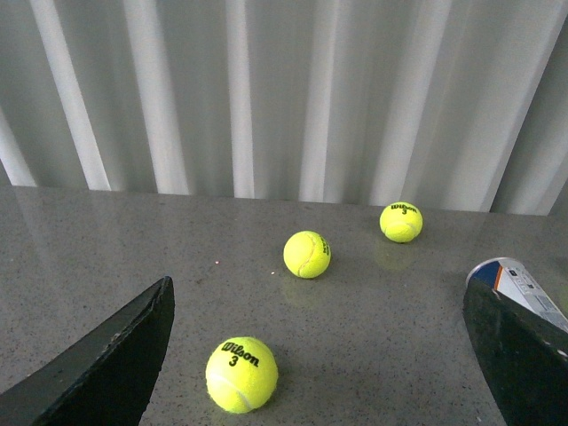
**Question:** Aligning with the tennis ball at [241, 372]. Lateral correction? Vertical correction, in inches? Roughly is fine. Count left and down as positive.
**Answer:** 2, 8

**Question:** Determine the axial distance between the fingertips and the can. Report lengths in inches. Roughly is fine.
**Answer:** 8

**Question:** Figure out whether the can lies left or right of the hand.
**Answer:** right

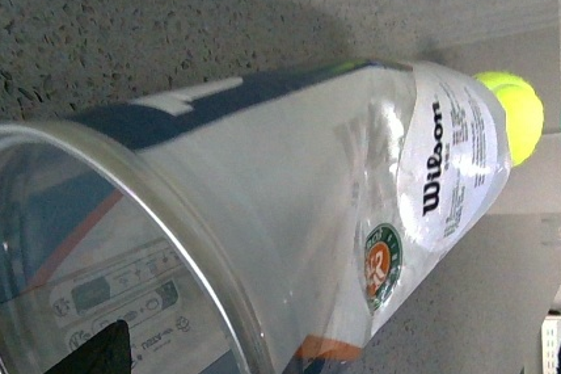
**Question:** Aligning with the can. Lateral correction? Vertical correction, in inches? Roughly is fine. Positive means left and down.
**Answer:** 1, -1

**Question:** Determine the axial distance between the fingertips and the tennis ball at [521, 103]. Report lengths in inches. Roughly is fine.
**Answer:** 10

**Question:** Figure out whether the tennis ball at [521, 103] lies left or right of the hand.
**Answer:** right

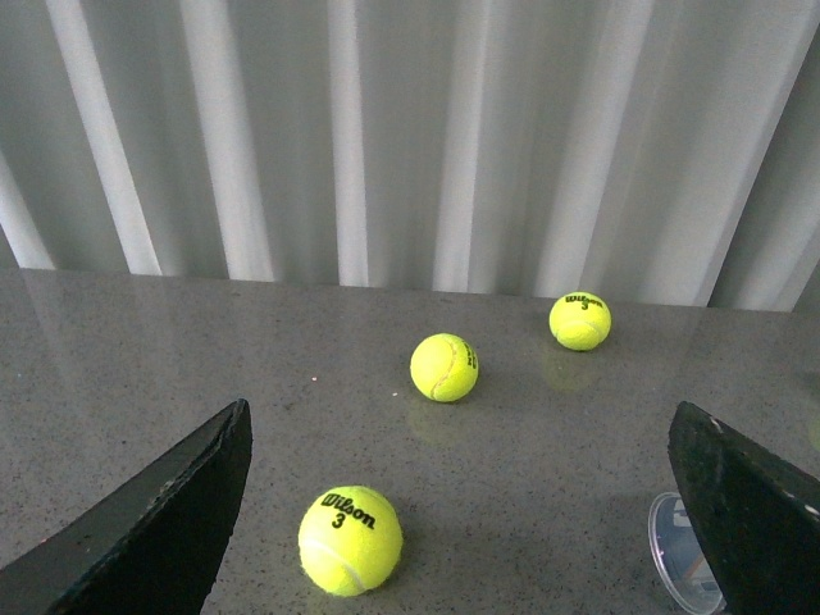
**Question:** Aligning with the tennis ball at [351, 541]. Lateral correction? Vertical correction, in inches? Roughly is fine. Positive means left and down.
**Answer:** 2, 8

**Question:** Determine the axial distance between the fingertips and the tennis ball at [351, 541]. Report lengths in inches. Roughly is fine.
**Answer:** 5

